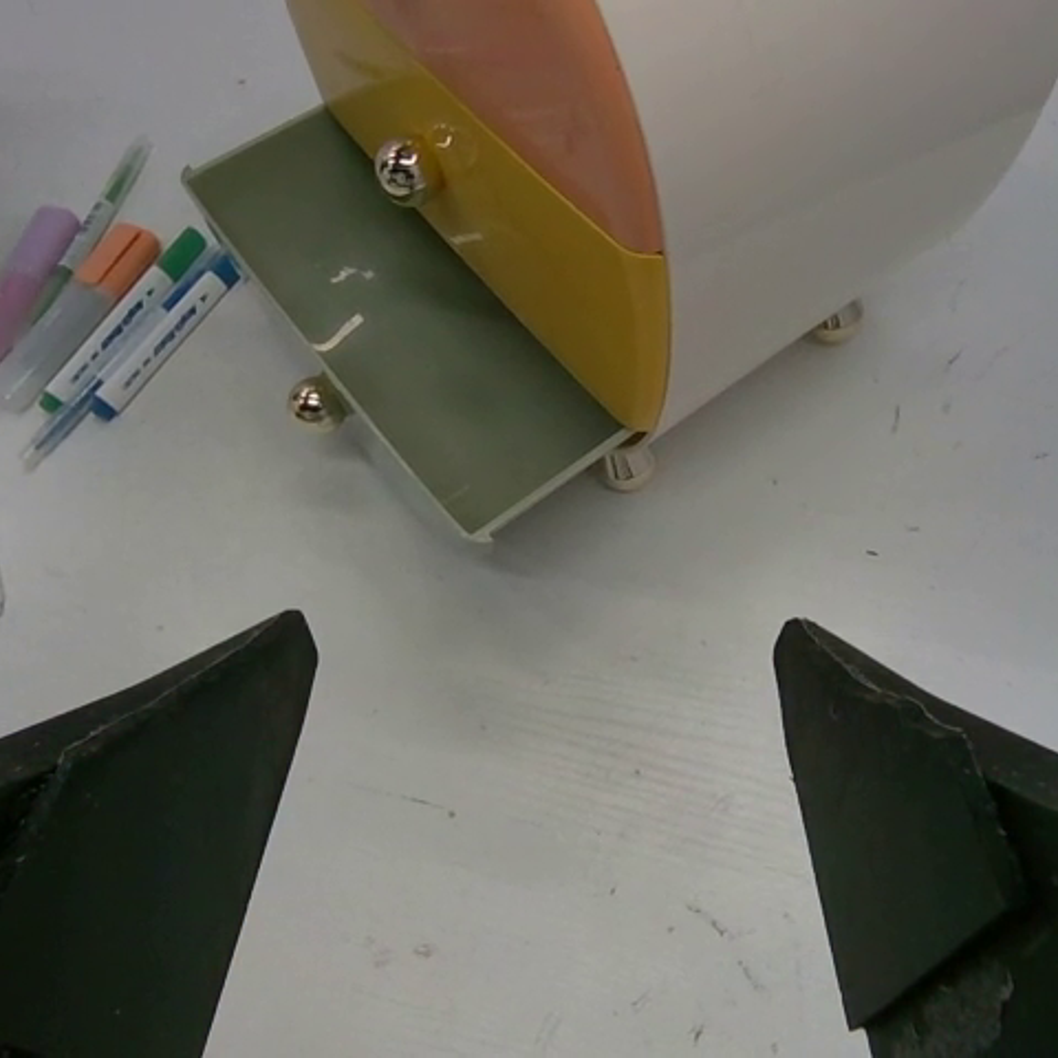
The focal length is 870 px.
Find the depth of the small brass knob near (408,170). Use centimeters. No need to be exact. 28 cm
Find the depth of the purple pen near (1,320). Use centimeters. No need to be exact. 43 cm
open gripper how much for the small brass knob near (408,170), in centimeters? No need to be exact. 2 cm
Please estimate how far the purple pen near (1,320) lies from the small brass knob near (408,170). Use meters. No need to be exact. 0.28 m
